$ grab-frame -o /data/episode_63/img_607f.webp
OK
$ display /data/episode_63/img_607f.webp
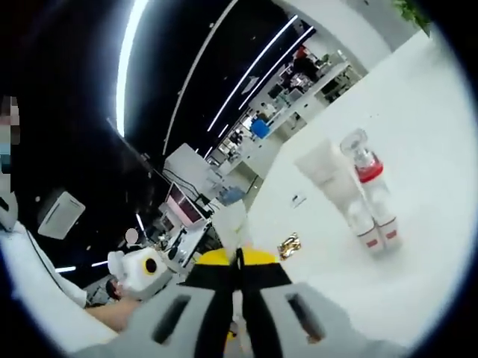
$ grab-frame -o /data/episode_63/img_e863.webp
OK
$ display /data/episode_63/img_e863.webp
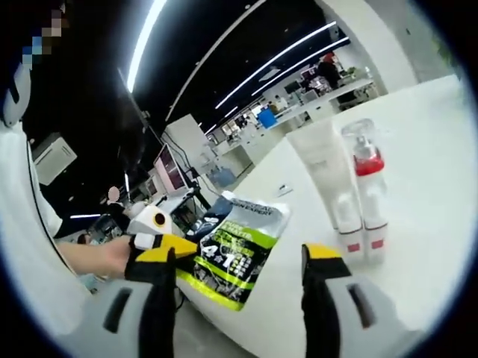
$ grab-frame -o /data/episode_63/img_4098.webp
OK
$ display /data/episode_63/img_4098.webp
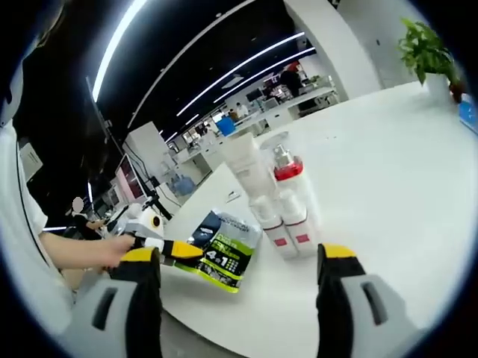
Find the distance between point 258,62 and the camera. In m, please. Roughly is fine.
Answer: 4.1 m
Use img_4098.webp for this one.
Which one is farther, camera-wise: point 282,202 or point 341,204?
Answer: point 341,204
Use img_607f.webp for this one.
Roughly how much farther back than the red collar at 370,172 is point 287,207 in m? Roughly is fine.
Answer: 0.4 m
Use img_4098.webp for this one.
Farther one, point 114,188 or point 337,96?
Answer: point 337,96
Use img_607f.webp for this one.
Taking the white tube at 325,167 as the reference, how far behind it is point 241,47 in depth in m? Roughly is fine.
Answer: 2.6 m
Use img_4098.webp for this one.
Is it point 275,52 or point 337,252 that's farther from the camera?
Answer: point 275,52
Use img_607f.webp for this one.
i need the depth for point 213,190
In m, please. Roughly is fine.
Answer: 4.0 m
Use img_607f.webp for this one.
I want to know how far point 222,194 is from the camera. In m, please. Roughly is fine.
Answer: 3.8 m
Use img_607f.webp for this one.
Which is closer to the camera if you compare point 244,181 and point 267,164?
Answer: point 267,164
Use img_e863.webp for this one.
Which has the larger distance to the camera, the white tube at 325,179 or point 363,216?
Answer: the white tube at 325,179
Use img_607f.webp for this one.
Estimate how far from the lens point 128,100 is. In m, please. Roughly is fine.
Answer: 1.8 m
